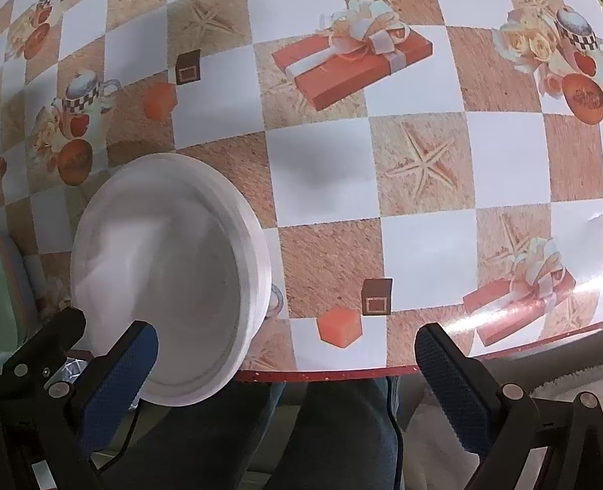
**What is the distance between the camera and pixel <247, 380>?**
21.6 cm.

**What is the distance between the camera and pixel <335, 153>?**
17.2 cm.

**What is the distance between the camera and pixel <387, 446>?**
26.7 cm.

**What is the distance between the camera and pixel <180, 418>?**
31.2 cm.

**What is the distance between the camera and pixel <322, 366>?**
20.2 cm.

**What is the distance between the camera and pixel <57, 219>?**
21.2 cm.

